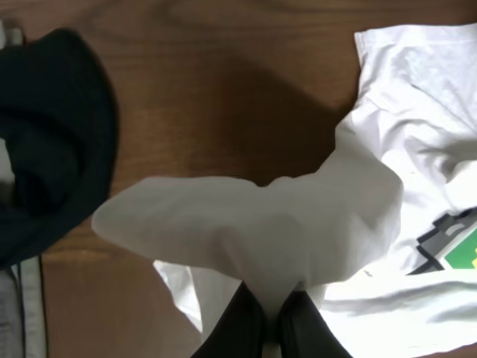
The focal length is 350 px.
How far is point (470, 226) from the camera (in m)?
0.35
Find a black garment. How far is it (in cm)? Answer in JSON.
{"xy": [31, 89], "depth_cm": 34.6}
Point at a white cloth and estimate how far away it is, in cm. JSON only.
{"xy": [418, 119], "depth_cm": 38.2}
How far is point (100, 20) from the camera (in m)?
0.39
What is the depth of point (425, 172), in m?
0.35
